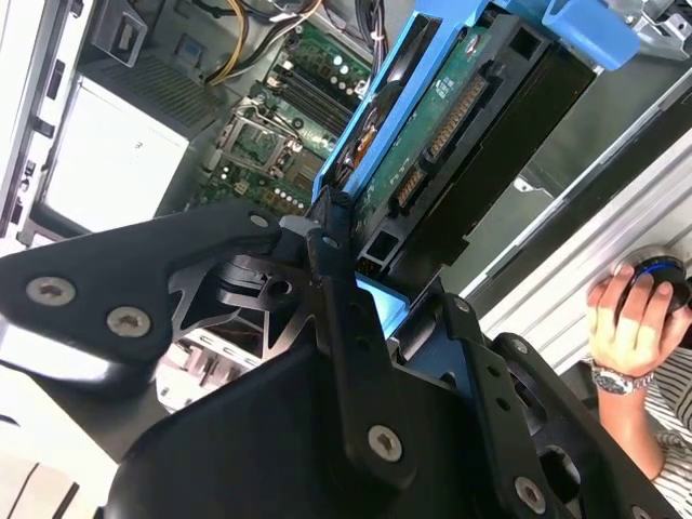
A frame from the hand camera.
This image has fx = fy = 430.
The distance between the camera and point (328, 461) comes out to 6.5 cm.
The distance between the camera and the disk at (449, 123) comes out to 11.0 cm.
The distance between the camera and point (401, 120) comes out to 13.4 cm.
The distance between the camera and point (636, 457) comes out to 65.0 cm.
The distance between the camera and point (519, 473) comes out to 7.0 cm.
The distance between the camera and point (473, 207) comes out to 11.7 cm.
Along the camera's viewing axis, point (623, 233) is 49.1 cm out.
